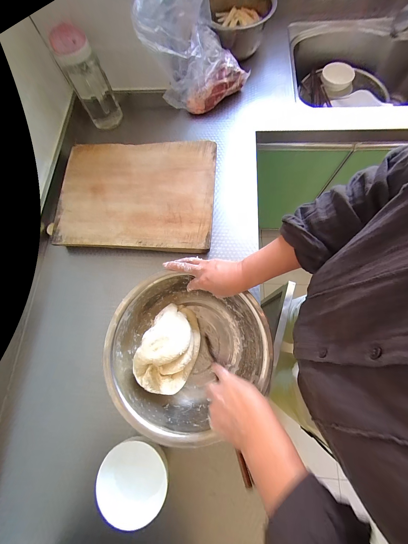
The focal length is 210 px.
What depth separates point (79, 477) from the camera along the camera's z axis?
1.433 feet

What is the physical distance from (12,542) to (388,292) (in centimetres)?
70.0

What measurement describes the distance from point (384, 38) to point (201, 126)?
76.5 centimetres

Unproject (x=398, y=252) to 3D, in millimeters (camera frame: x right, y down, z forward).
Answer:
(168, -17, 181)

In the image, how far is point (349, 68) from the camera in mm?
797

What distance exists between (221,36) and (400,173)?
2.255 feet

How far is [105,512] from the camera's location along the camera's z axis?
32.9cm

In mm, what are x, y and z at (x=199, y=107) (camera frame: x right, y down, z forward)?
(-13, -477, 606)

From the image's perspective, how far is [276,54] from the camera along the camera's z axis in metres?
0.768

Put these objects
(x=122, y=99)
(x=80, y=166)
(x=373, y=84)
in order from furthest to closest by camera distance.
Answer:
1. (x=373, y=84)
2. (x=122, y=99)
3. (x=80, y=166)

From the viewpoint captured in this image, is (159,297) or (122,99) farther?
(122,99)

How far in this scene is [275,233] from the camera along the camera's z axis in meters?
1.298

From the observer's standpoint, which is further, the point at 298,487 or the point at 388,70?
the point at 388,70

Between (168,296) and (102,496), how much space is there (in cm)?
34.5

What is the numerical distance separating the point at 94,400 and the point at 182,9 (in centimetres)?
91.6

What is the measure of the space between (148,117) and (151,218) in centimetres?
38.8

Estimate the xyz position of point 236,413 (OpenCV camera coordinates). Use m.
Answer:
(0.041, 0.177, 0.263)

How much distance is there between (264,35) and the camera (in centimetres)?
67.6

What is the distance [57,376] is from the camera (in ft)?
1.636

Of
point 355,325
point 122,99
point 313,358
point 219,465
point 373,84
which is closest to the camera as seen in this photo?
point 355,325

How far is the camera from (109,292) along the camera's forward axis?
49.7 centimetres

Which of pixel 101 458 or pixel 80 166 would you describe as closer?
pixel 101 458

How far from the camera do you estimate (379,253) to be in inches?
7.82
